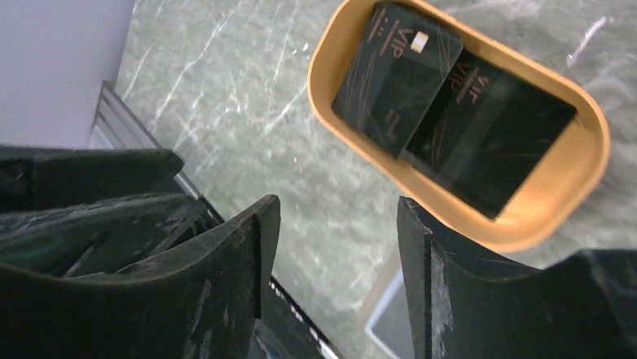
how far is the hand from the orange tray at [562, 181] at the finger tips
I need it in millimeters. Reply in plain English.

Right now, the orange tray at [562, 181] is 144mm from the gripper tips.

